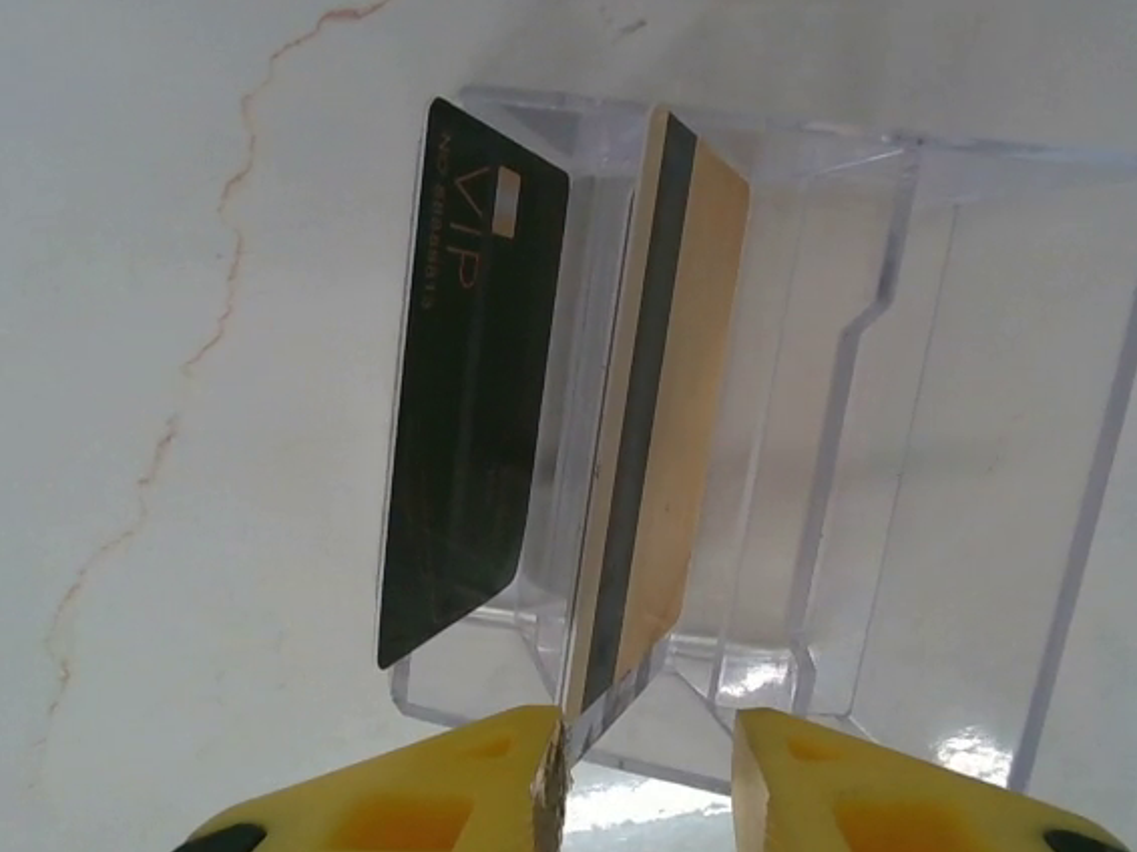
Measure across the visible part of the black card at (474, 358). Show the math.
True size ≈ 8.6 cm
Opposite edges: (443, 630), (500, 135)
Size in pixels = √((500 - 443)² + (630 - 135)²) = 498 px
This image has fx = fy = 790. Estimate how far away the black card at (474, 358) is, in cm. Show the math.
Distance from the camera = focal length × true size / size in pixels = 790 × 8.6 / 498 = 13.6 cm
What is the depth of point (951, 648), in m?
0.179
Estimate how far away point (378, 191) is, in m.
0.163
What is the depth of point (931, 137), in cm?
15.9
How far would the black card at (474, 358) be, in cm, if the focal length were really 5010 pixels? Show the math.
Distance from the camera = focal length × true size / size in pixels = 5010 × 8.6 / 498 = 86.5 cm
